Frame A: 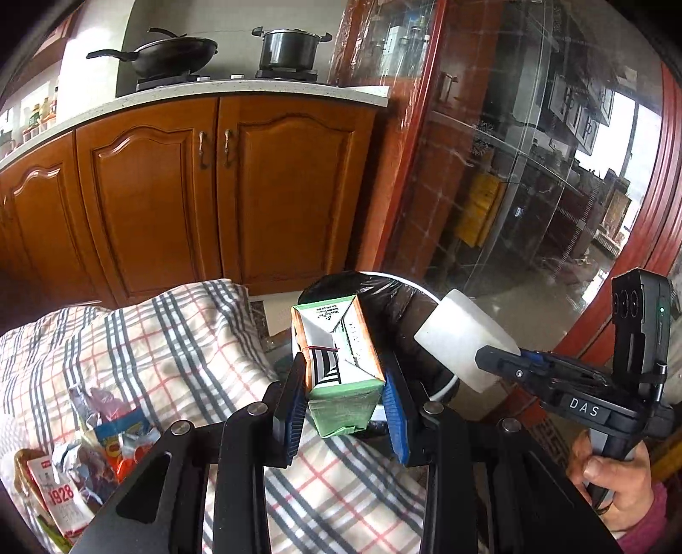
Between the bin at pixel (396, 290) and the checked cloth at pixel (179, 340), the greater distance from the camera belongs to the bin.
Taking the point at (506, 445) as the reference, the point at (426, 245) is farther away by 60cm.
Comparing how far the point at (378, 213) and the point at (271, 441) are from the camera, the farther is the point at (378, 213).
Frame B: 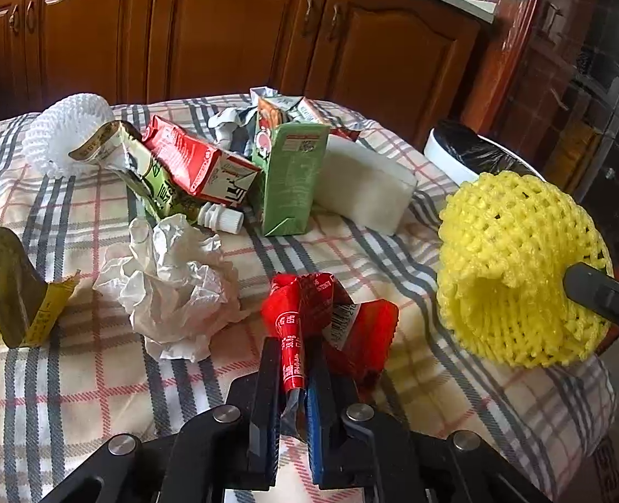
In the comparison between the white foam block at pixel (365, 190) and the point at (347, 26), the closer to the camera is the white foam block at pixel (365, 190).
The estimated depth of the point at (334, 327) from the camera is 14cm.
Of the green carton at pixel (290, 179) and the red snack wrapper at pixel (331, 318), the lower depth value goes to the red snack wrapper.
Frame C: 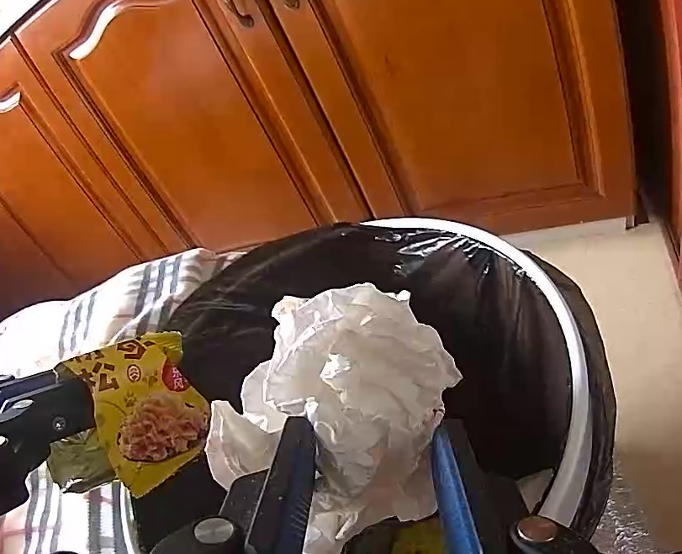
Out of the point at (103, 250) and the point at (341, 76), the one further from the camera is the point at (103, 250).
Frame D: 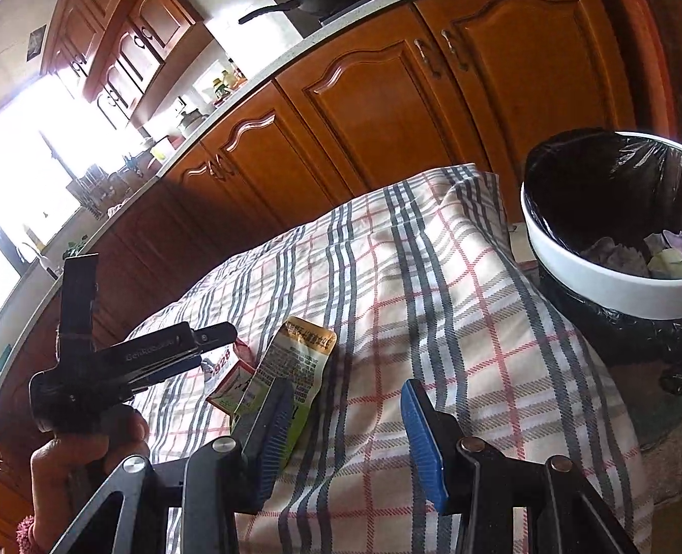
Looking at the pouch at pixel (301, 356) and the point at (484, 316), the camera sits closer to the point at (484, 316).
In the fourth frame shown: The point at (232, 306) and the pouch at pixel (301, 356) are 22cm apart.
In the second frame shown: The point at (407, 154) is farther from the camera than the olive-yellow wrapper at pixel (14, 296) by 27cm.
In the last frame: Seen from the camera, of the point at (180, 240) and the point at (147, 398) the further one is the point at (180, 240).
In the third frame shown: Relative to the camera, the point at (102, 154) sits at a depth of 89cm.
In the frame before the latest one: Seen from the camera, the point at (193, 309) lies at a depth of 25cm.
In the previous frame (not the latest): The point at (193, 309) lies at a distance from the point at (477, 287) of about 14cm.
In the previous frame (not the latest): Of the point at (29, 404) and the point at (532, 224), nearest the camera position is the point at (29, 404).
